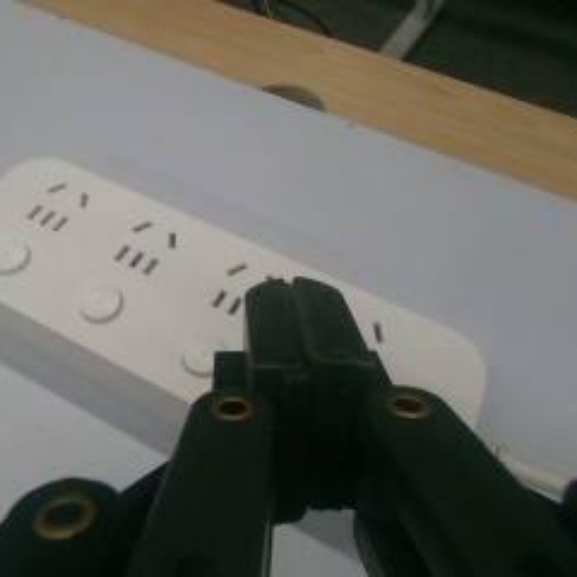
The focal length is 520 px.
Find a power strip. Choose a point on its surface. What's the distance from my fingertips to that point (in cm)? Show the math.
Where the fingertips would meet: pixel (273, 318), depth ≈ 11.2 cm
Power strip: pixel (85, 263), depth ≈ 19.2 cm
Forward = object depth - fingertip depth = 19.2 - 11.2 = 8.0 cm
Right of the fingertips ≈ -6.3 cm
Down from the fingertips ≈ -1.6 cm
Total distance = sqrt(forward^2 + right^2 + down^2) = sqrt(8.0^2 + (-6.3)^2 + (-1.6)^2) = 10.3 cm
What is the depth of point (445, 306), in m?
0.226
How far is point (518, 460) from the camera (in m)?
0.191
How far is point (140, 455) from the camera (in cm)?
18.7
